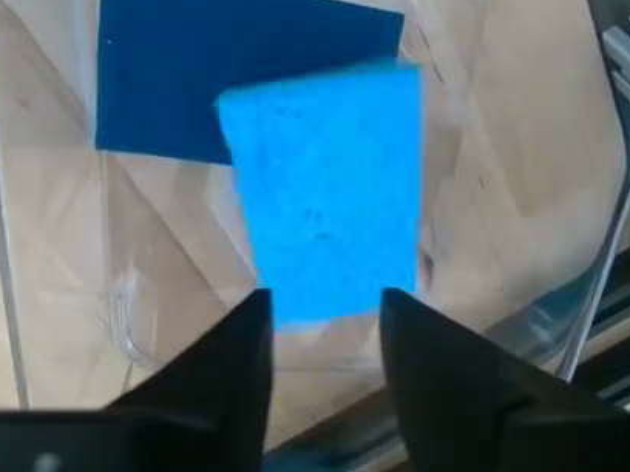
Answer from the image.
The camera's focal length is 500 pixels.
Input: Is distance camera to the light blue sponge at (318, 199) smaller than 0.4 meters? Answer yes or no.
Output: Yes.
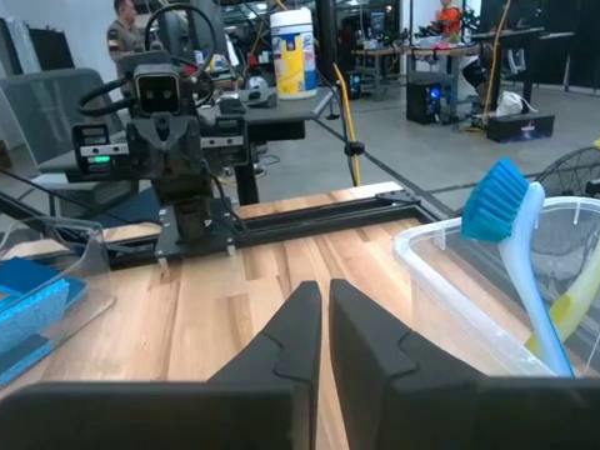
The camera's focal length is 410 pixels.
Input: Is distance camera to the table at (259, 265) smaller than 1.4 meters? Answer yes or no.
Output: Yes.
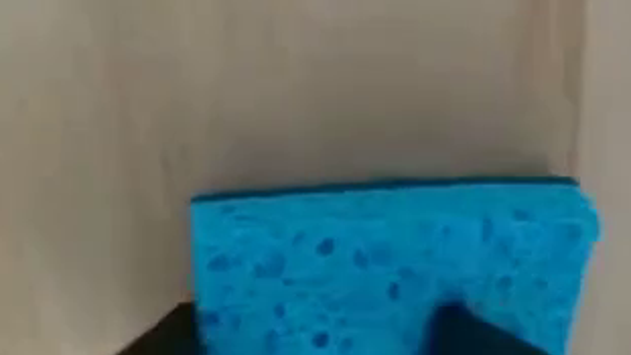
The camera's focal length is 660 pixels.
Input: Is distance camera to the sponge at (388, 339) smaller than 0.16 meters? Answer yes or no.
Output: Yes.
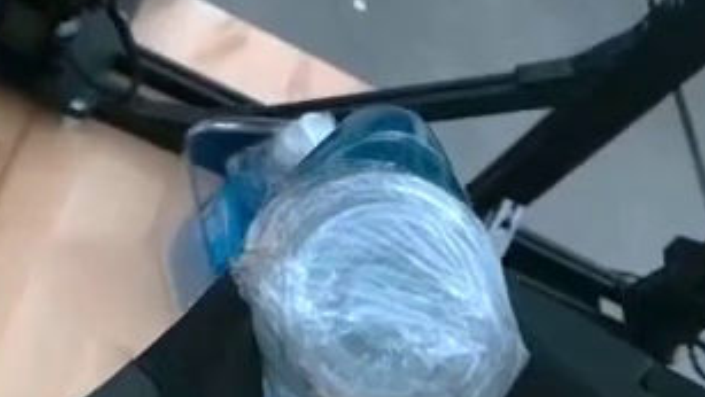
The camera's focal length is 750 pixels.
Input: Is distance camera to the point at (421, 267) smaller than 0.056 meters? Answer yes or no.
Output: No.
